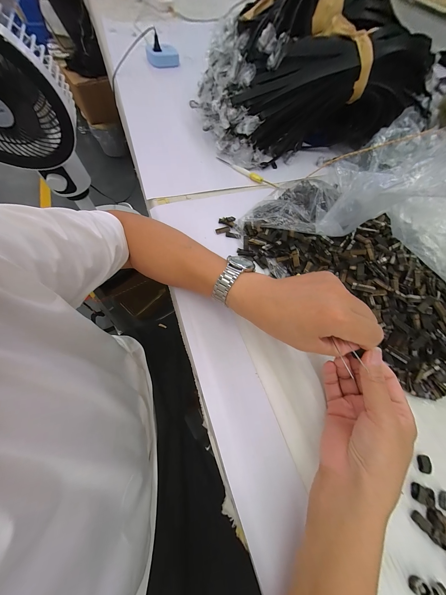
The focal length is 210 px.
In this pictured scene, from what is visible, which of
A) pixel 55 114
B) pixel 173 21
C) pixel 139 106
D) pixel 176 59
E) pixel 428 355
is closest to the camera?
pixel 428 355

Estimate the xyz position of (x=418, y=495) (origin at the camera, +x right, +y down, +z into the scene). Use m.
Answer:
(0.222, 0.225, 0.238)

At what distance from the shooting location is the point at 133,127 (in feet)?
3.07

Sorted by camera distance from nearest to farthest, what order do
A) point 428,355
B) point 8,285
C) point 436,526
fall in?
point 8,285 → point 436,526 → point 428,355

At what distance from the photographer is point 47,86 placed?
0.33 meters

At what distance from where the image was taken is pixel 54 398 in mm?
192

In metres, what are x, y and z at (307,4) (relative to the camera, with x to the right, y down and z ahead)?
(0.170, -0.591, 0.422)

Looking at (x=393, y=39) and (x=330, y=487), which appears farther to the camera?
(x=393, y=39)

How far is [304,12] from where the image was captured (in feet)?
1.42

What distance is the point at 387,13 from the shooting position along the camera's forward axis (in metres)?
0.46

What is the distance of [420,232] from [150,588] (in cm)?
68.0

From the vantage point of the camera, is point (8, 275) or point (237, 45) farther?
point (237, 45)

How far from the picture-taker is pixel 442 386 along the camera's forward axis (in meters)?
0.29

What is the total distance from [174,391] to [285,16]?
867 mm

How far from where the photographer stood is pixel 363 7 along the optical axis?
0.46 meters

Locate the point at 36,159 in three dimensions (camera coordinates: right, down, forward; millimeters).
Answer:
(-375, -276, 420)

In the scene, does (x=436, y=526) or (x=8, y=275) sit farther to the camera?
(x=436, y=526)

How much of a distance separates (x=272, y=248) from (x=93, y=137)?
74.75 inches

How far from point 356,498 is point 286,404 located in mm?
107

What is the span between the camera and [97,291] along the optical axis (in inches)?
27.72

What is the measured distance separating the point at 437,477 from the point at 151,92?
1.27 metres

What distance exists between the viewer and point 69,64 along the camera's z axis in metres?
1.18

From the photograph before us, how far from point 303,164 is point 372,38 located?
0.22 metres
